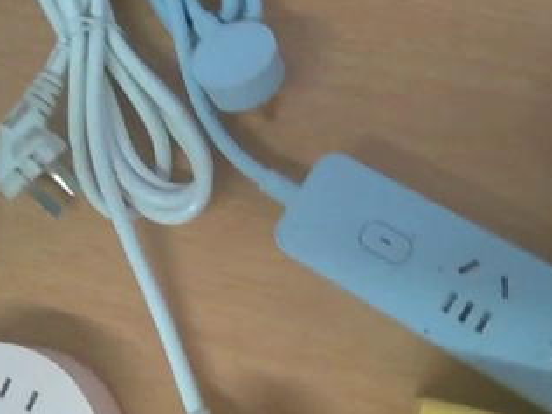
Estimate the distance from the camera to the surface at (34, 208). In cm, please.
Roughly 30.6 cm from the viewpoint.

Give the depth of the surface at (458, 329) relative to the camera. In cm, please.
Somewhere near 24.2 cm.

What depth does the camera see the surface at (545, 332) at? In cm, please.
Depth: 23.7 cm.

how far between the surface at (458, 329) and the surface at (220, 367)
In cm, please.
Best guess: 9.4 cm.

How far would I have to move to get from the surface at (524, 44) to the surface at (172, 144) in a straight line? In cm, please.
Estimated: 15.6 cm.

